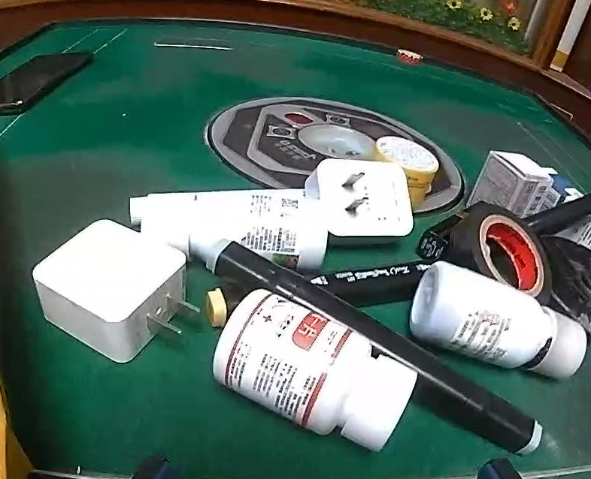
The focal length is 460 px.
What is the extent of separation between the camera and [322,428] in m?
0.141

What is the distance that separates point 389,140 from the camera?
0.284 m

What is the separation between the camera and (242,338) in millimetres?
142

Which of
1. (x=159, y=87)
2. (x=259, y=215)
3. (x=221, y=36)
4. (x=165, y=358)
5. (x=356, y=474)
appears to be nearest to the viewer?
(x=356, y=474)

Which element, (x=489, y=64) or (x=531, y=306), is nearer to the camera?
(x=531, y=306)

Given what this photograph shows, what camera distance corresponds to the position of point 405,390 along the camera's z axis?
0.138 metres

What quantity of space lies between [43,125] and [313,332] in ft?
0.966

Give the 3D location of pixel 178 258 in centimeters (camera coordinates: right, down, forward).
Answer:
(-4.6, 0.6, 17.8)

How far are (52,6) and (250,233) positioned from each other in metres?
1.369

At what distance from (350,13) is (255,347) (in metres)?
1.304

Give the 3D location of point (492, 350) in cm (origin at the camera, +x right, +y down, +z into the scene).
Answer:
(8.2, 4.4, 17.5)

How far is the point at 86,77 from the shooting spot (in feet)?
1.357

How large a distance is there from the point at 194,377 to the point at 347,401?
0.195ft

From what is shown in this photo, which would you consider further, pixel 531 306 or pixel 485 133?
pixel 485 133

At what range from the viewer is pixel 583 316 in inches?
8.41

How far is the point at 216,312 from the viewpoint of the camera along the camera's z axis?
0.567ft

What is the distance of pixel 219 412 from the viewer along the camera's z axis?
0.152 meters

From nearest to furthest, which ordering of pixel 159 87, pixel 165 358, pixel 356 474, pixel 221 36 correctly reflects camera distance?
pixel 356 474 → pixel 165 358 → pixel 159 87 → pixel 221 36

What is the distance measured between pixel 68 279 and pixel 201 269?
0.066 m

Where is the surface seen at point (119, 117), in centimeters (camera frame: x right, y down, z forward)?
(-13.8, -10.1, 33.9)

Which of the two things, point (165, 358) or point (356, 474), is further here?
point (165, 358)

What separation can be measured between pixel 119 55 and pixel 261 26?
255 mm

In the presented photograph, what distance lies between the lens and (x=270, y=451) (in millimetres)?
142
